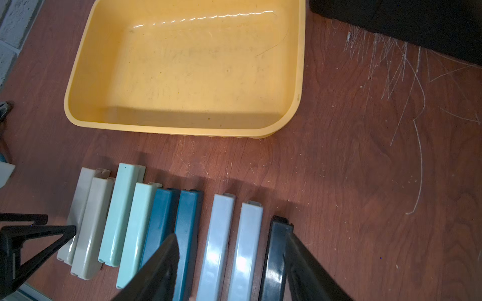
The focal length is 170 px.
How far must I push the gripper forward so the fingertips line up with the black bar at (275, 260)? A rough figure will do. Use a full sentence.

Ignoring sideways offset, the black bar at (275, 260) is ahead of the fingertips along the gripper's pointing direction by 0.06 m.

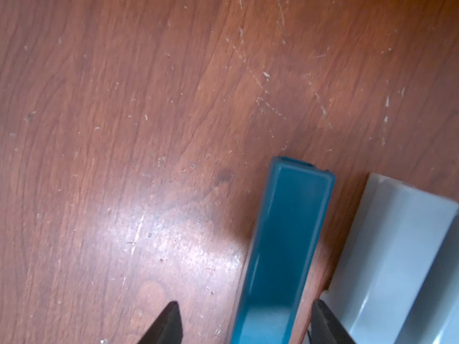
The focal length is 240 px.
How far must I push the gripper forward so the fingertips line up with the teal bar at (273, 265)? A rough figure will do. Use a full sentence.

Ignoring sideways offset, the teal bar at (273, 265) is ahead of the fingertips along the gripper's pointing direction by 0.02 m.

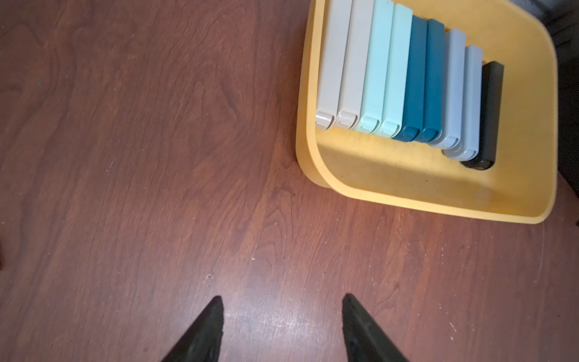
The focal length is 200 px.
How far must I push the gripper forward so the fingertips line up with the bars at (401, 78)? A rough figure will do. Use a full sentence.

Ignoring sideways offset, the bars at (401, 78) is ahead of the fingertips along the gripper's pointing direction by 0.20 m.

